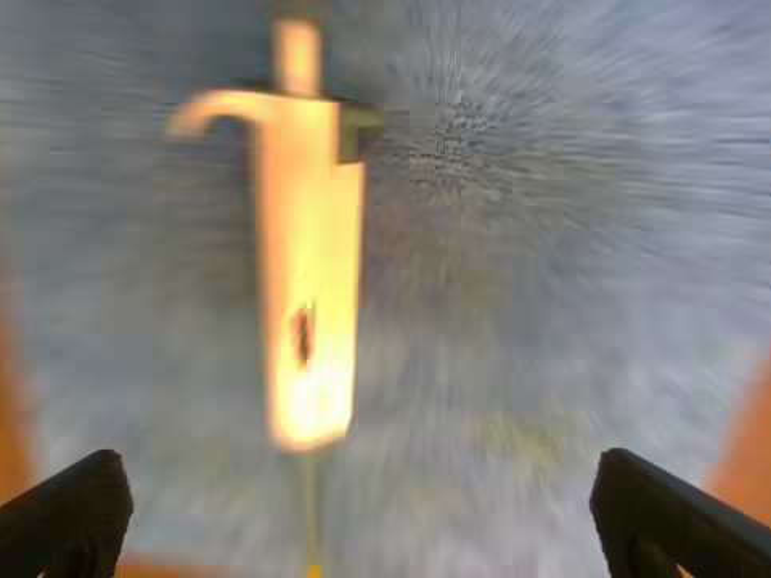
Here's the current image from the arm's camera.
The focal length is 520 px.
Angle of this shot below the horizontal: 67 degrees
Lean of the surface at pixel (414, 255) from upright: 90 degrees
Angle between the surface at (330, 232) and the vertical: 49 degrees
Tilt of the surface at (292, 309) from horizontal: 1 degree
